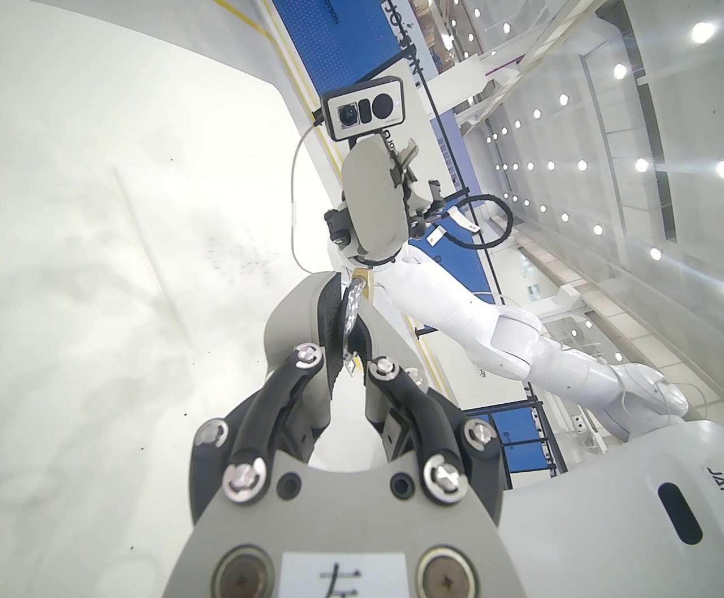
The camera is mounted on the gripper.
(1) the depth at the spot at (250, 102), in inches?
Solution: 20.1
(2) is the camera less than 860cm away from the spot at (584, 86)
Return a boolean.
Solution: true
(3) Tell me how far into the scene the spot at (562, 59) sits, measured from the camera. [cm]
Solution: 393.5
